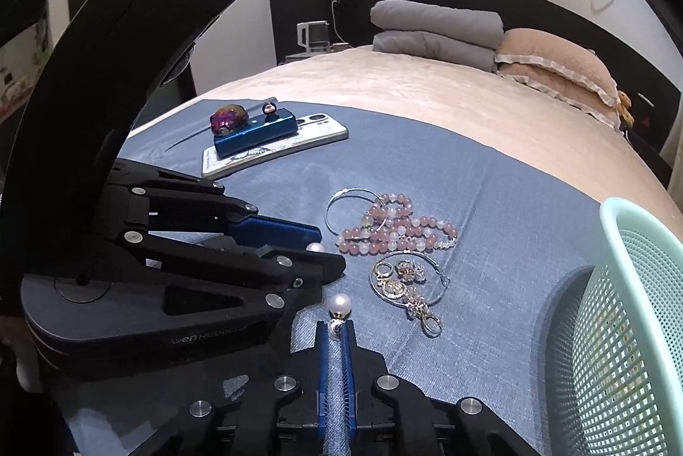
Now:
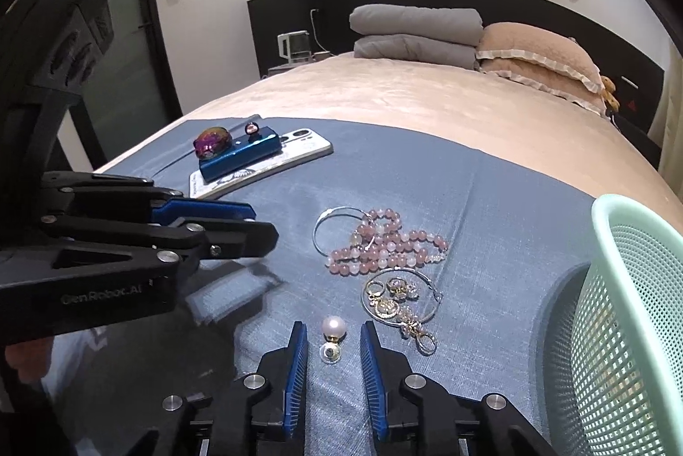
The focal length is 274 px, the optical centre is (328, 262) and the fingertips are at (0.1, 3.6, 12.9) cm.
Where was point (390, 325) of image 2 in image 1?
[397, 305]
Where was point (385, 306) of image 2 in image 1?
[393, 286]
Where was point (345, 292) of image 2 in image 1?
[354, 272]
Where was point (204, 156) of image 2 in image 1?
[219, 132]
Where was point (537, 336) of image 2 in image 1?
[541, 330]
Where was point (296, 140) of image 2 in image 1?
[313, 123]
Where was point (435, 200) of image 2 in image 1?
[447, 191]
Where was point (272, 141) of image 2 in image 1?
[289, 122]
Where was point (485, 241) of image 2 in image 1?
[494, 233]
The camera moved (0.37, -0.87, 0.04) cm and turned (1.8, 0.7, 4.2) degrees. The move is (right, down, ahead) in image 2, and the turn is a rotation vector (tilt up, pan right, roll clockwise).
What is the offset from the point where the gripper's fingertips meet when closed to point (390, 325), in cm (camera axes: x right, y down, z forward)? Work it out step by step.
Match in image 1: (397, 305)
Lens distortion: too large to triangulate
Depth ≈ 13.9 cm
Right of the camera ≈ 3.3 cm
Down from the camera ≈ 3.3 cm
From the fingertips = (right, down, depth) - fingertips = (3.3, 3.3, 13.9) - (0.1, 3.6, 12.9) = (3.2, -0.3, 1.0) cm
Between the fingers? maybe
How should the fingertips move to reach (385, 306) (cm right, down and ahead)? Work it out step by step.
Match in image 1: (393, 286)
Lens distortion: small
Corrected for the turn = (393, 286) rotated by (-1.8, -0.7, -4.2) degrees = (392, 290)
Shift in y = 290 - 306 = -16 px
Pixels from centre = 290 - 262 = 28 px
Depth = (focal length * move down - pixels from centre * move ahead) / shift = (274 * (-0.87) - 28 * 0.04) / (-16) = (-238.38 - 1.12) / (-16) = -239.5 / (-16) = 15.0 cm
Right of the camera = (x - centre x) * depth / focal length = (385 - 328) * 15.0 / 274 = 3.1 cm
Down from the camera = (y - centre y) * depth / focal length = (306 - 262) * 15.0 / 274 = 2.4 cm
From the fingertips = (right, down, depth) - fingertips = (3.1, 2.4, 15.0) - (0.1, 3.6, 12.9) = (3.0, -1.2, 2.1) cm
Between the fingers? no
